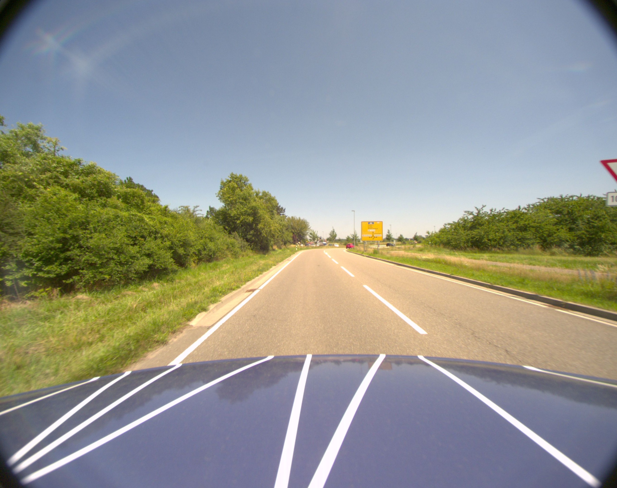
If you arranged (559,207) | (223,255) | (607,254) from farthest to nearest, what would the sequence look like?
(559,207)
(607,254)
(223,255)

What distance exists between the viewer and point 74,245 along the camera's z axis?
639 cm

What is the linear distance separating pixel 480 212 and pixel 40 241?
4450 centimetres

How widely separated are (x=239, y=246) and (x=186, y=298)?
13.8 m

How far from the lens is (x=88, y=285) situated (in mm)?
5938

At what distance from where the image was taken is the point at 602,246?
81.2 feet

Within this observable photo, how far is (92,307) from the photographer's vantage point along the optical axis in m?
5.62

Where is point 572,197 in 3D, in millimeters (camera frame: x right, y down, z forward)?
(38307, -7084, 31592)

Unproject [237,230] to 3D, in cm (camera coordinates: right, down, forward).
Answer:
(-883, -197, 2657)

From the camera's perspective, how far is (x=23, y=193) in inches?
281

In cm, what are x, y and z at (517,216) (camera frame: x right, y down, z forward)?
(3103, -448, 3230)

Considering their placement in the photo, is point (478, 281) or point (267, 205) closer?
point (478, 281)

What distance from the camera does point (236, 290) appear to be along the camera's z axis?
23.1ft

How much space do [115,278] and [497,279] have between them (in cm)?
1388

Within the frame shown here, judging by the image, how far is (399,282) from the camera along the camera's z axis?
9.28m

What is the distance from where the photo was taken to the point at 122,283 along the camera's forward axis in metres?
7.05

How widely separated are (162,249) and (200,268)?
3.98 m

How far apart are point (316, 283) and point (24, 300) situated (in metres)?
8.29

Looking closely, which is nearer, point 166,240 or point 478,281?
point 478,281

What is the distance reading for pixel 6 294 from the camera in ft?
18.4

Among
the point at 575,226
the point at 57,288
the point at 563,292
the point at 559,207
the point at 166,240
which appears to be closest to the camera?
the point at 563,292

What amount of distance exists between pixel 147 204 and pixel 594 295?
16053 millimetres

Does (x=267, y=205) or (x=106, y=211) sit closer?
(x=106, y=211)
